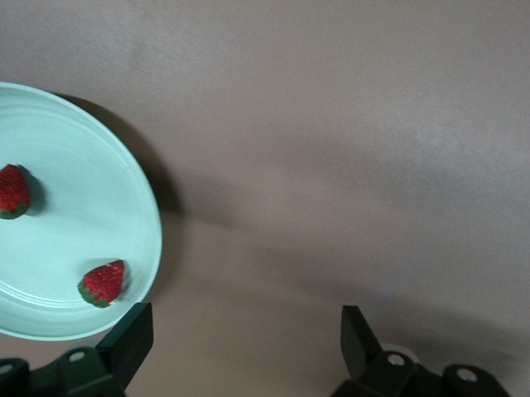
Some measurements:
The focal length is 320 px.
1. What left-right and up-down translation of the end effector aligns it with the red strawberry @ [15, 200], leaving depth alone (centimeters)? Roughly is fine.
Jog 17 cm left and 6 cm up.
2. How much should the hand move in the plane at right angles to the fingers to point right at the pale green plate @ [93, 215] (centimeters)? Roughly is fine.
Translate 13 cm left and 4 cm up.
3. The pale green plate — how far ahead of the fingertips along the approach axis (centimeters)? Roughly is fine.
Approx. 9 cm.
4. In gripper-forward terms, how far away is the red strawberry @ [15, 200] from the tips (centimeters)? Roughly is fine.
About 7 cm along the axis.
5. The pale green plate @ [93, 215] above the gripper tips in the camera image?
Yes.
